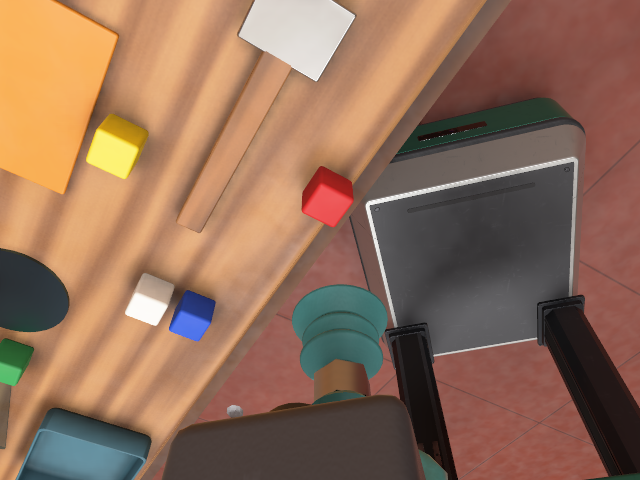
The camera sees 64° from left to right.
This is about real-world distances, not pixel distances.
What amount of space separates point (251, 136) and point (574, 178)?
80.5cm

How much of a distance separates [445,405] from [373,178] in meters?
1.525

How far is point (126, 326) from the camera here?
49.4cm

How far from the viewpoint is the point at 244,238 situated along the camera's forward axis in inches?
17.00

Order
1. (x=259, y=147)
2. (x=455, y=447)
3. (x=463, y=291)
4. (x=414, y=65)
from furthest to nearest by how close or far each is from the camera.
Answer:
(x=455, y=447), (x=463, y=291), (x=259, y=147), (x=414, y=65)

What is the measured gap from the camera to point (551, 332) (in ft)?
3.698

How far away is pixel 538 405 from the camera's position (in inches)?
70.34

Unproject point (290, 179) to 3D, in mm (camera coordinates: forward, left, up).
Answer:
(398, 23, 47)

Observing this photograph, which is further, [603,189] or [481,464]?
[481,464]

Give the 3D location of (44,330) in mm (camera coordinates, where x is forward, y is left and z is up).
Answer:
(497, 267, -88)

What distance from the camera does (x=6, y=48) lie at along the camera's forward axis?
1.098 feet

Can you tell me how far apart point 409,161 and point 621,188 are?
0.627 m

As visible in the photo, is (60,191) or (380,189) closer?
(60,191)

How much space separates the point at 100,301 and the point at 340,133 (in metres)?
0.275

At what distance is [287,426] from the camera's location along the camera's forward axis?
0.063 meters

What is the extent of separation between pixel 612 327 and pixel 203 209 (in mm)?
1546

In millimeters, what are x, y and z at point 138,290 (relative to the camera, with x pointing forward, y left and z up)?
(433, 153, -43)

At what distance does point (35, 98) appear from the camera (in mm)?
355

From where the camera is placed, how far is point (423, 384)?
1.072 metres

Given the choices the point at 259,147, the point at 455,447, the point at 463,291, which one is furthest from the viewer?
the point at 455,447

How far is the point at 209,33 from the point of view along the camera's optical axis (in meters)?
0.334

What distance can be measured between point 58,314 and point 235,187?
0.224m

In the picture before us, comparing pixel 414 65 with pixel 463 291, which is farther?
pixel 463 291
